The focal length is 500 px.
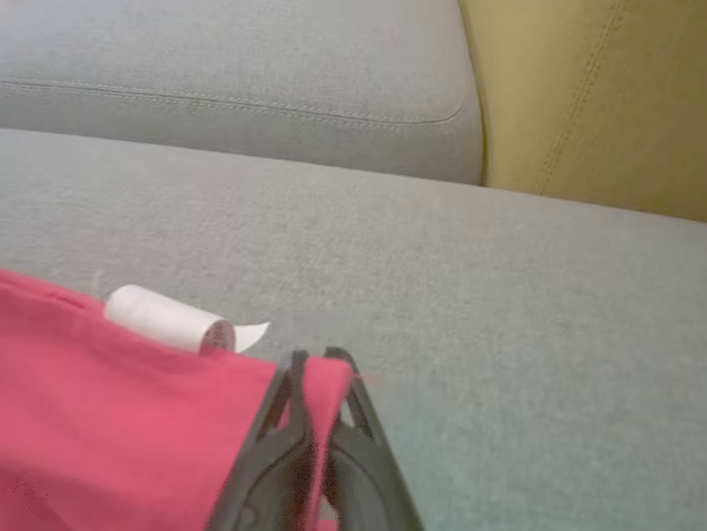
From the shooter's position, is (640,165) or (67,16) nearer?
(640,165)

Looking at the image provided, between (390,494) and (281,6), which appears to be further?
(281,6)

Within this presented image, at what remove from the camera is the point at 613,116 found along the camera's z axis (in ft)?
1.280

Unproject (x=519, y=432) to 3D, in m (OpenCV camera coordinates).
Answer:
(0.058, 0.059, 0.174)

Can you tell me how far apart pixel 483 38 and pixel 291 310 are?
54.3 cm

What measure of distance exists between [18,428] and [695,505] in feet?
0.695

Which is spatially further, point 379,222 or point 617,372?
point 379,222

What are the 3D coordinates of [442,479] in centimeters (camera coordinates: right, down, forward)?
(2.9, 6.9, 15.6)

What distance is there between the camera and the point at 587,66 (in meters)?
0.385

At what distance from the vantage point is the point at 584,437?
177 millimetres

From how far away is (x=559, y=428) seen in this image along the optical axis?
178 mm

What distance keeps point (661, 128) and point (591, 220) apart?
0.429 feet

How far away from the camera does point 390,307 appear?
21.4 cm

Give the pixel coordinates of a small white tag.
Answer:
(168, 321)

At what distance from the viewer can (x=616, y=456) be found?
0.567ft

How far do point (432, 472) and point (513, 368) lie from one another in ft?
0.197

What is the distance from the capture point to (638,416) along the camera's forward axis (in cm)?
18.8

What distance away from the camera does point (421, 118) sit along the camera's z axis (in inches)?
18.89
